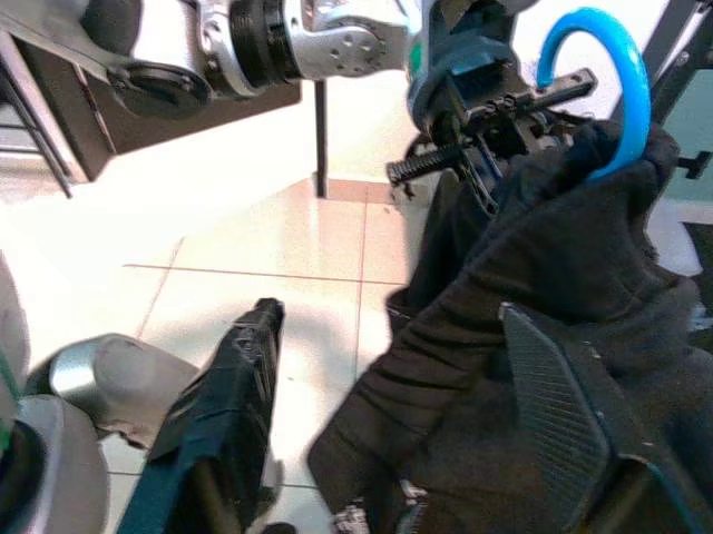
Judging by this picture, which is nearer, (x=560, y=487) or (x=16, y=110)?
(x=560, y=487)

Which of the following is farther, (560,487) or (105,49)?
(105,49)

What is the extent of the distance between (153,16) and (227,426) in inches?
10.66

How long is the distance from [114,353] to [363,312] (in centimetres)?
68.3

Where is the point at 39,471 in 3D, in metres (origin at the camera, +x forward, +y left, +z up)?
(0.267, 0.196, -0.130)

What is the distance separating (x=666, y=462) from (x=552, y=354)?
2.5cm

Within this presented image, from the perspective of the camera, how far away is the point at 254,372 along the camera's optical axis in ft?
0.27

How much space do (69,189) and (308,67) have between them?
42.22 inches

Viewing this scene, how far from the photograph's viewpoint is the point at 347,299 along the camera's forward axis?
1.05m

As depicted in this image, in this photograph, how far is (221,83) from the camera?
290mm

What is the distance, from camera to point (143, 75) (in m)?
0.26

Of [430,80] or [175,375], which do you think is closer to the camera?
[430,80]

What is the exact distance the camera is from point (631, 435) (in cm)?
6.7

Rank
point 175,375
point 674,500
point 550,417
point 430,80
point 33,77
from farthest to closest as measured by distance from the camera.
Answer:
point 33,77 > point 175,375 > point 430,80 > point 550,417 > point 674,500

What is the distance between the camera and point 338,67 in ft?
0.94

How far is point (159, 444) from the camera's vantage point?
0.228 feet

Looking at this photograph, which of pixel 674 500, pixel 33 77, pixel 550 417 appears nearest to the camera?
pixel 674 500

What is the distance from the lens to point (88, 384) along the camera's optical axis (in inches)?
14.33

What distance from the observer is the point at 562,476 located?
7.7cm

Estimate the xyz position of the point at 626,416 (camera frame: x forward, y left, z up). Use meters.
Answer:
(0.070, -0.042, -0.025)

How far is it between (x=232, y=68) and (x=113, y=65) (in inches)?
2.69

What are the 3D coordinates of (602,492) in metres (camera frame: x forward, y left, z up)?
(0.067, -0.037, -0.036)

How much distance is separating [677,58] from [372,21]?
0.26m
